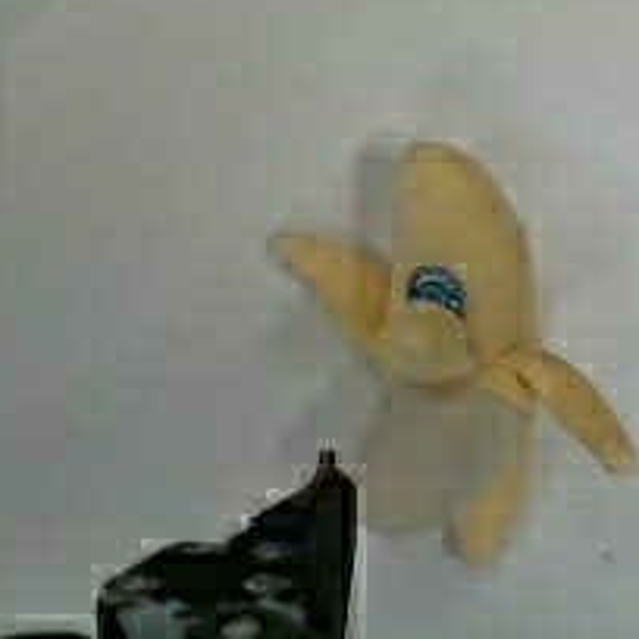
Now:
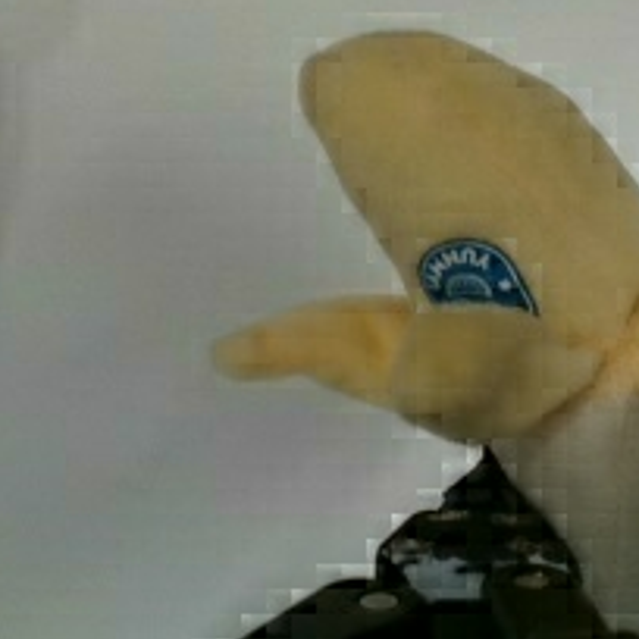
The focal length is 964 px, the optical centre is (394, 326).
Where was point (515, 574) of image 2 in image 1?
on the gripper
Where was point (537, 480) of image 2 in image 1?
moved
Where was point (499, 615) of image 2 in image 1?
on the gripper
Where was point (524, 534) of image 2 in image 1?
on the gripper
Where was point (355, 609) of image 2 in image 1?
on the gripper
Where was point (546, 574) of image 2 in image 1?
on the gripper
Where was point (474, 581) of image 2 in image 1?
on the gripper
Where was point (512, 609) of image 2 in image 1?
on the gripper
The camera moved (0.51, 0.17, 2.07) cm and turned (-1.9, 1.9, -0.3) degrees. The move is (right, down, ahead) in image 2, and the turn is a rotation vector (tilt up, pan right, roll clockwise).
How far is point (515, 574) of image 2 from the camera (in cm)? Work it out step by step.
Same point in image 1: it moves with the camera, so can't triangulate
Estimated depth ~ 11.6 cm
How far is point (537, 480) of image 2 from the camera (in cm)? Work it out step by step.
Same point in image 1: it moved, so can't triangulate
Estimated depth ~ 15.4 cm
